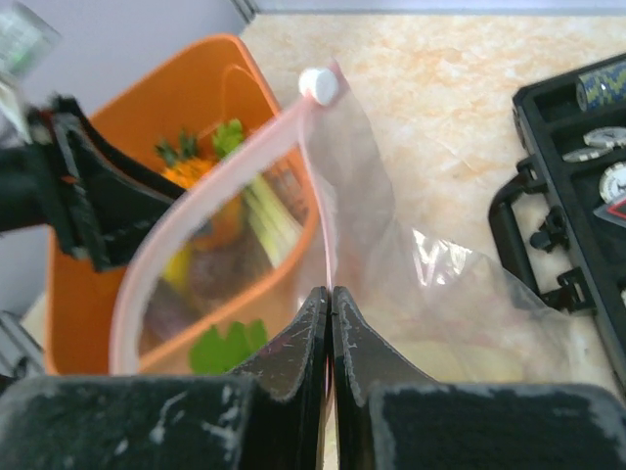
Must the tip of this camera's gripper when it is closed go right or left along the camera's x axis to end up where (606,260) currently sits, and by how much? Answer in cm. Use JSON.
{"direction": "right", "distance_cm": 22.5}

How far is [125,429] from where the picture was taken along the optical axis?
3.2 cm

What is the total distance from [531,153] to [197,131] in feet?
1.425

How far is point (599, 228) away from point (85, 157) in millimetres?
388

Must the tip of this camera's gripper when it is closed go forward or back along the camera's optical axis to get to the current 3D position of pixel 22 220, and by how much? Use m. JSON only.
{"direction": "forward", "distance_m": 0.131}

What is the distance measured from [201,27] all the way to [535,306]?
31.45 inches

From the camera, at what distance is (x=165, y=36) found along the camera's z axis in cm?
80.0

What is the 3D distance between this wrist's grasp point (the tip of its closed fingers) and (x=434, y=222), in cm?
33.2

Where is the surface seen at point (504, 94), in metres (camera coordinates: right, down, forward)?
(0.232, -0.170, 0.496)

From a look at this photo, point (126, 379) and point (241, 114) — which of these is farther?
point (241, 114)

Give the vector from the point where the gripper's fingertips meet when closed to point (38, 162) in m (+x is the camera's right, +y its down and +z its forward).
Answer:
(-0.170, -0.065, 0.114)

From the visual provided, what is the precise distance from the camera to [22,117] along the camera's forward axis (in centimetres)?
26.2

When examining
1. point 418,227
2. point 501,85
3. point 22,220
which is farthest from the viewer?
point 501,85

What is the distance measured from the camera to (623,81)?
36.3cm

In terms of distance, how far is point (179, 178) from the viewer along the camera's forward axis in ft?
1.579

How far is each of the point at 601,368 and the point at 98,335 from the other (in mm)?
449

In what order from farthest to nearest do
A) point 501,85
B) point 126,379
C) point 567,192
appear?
point 501,85 → point 567,192 → point 126,379

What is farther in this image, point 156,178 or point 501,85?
point 501,85

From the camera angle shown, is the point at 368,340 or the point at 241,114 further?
the point at 241,114

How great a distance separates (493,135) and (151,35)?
0.635 meters

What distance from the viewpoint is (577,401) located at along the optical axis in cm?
3.1

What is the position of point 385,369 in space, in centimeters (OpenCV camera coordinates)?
(1.4, 2.6, 7.9)

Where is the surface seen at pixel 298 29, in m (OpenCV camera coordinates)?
(-0.024, -0.369, 0.765)

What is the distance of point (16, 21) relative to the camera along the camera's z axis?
0.251 m

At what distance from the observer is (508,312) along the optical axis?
349 millimetres

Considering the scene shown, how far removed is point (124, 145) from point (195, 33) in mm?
377

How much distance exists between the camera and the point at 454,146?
49.1 cm
